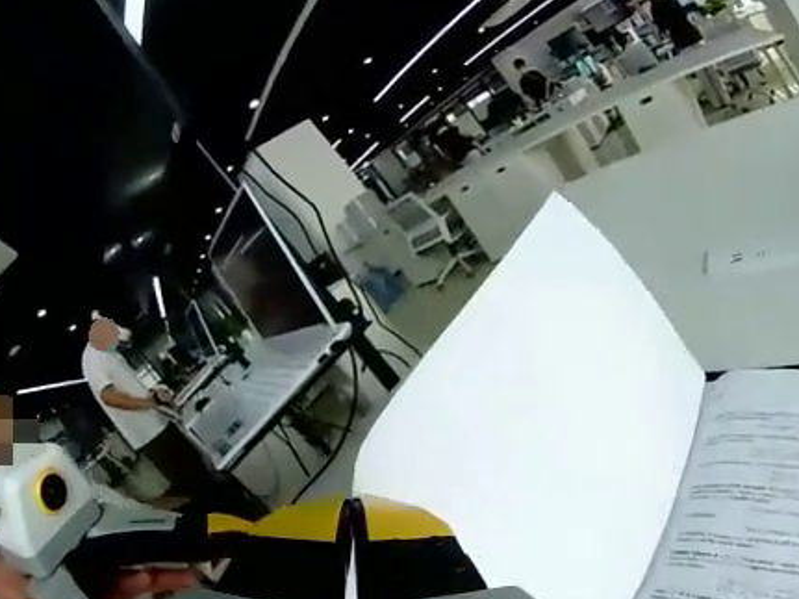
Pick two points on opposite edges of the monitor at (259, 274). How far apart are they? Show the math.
Real span ≈ 21.6 cm
Edge pixels: (224, 220), (296, 330)
Span in pixels = √((296 − 224)² + (330 − 220)²) = 131 px
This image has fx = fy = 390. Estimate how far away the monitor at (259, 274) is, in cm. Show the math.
Depth = focal length × real span ÷ span in pixels = 390 × 21.6 ÷ 131 = 64.3 cm
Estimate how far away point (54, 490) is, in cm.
16.1
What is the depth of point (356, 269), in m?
4.220
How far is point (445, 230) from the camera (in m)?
2.990
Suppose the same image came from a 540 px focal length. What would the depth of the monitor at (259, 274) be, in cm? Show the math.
Depth = focal length × real span ÷ span in pixels = 540 × 21.6 ÷ 131 = 89.0 cm
